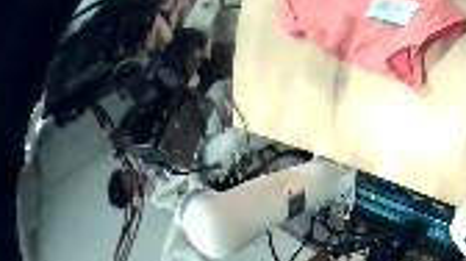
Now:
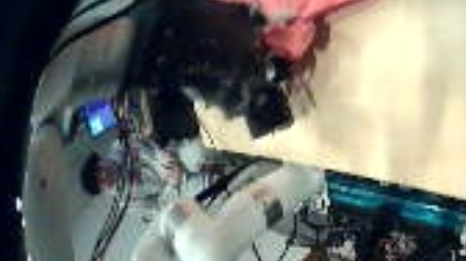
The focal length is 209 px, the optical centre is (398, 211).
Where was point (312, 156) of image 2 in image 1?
[348, 156]
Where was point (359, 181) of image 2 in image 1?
[388, 191]
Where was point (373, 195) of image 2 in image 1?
[400, 208]
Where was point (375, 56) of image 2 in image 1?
[439, 66]
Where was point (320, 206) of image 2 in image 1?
[342, 210]
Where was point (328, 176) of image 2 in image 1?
[358, 179]
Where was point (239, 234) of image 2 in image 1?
[256, 220]
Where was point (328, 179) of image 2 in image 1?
[357, 182]
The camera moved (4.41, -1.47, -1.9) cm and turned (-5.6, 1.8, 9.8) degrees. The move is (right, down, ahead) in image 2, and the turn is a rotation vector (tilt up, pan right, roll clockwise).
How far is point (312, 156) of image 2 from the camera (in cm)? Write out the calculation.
In image 1: (348, 156)
Lens distortion: too large to triangulate
Depth by eye ≈ 39.0 cm
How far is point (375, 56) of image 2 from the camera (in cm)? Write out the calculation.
In image 1: (439, 66)
Lens distortion: too large to triangulate
Depth by eye ≈ 24.7 cm
